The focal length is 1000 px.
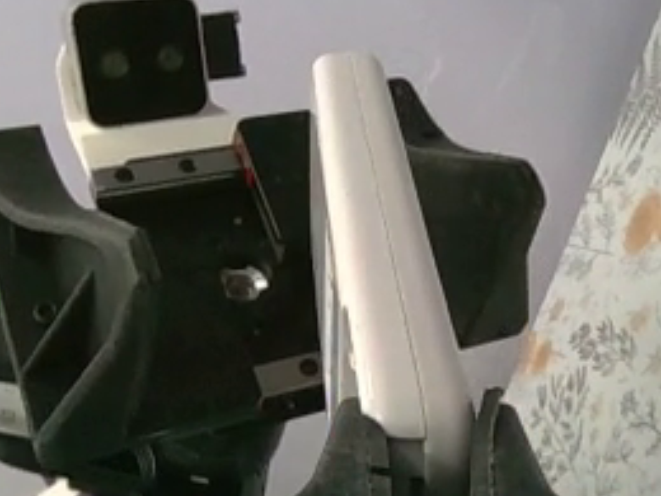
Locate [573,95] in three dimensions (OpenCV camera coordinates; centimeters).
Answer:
(19.5, -12.2, 79.3)

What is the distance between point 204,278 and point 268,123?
5.8 cm

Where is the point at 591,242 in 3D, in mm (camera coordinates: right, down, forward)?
(193, -4, 725)

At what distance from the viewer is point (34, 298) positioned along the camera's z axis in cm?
27.9

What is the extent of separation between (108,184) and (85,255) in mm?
77

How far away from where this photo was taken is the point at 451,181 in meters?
0.27

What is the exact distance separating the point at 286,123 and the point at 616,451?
13.50 inches

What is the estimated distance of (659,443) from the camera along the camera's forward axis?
21.03 inches

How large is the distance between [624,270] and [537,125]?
0.597 feet

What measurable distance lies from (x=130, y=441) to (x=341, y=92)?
0.363 ft

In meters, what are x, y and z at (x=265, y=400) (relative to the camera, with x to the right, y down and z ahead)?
(-0.018, 0.044, 0.288)

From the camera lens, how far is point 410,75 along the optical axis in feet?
2.55

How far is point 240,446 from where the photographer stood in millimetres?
364

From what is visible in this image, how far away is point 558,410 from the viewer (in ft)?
2.22

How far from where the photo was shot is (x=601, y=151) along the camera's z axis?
0.80 meters

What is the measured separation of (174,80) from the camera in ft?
1.14

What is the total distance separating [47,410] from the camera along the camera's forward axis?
0.865 ft
